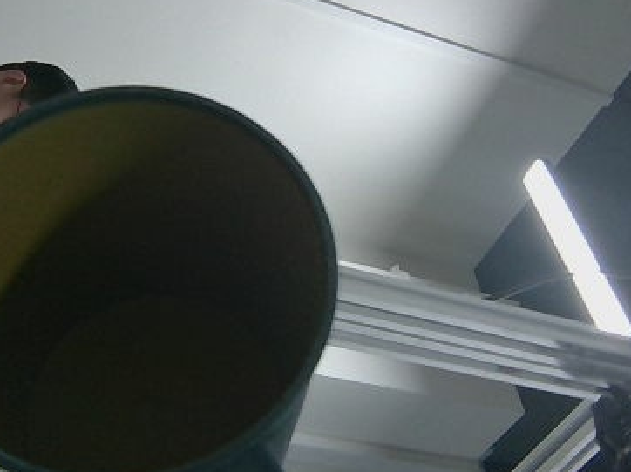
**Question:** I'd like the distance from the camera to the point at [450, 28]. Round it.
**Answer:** about 2.7 meters

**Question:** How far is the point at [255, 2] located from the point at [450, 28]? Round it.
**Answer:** about 0.7 meters

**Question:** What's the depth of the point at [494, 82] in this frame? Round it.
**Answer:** about 2.9 meters

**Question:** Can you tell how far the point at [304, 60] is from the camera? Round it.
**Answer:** about 2.7 meters

